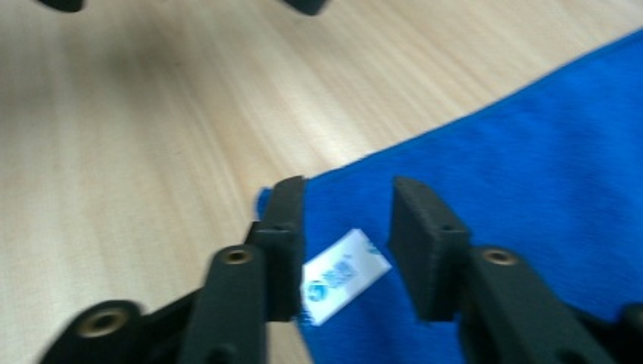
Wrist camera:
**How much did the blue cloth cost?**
Can't tell from the photo.

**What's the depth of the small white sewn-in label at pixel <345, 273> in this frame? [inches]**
5

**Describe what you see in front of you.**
A black gripper's two fingers are open over the corner of a blue cloth with a small white tag, which lies on a light wood-grain surface.

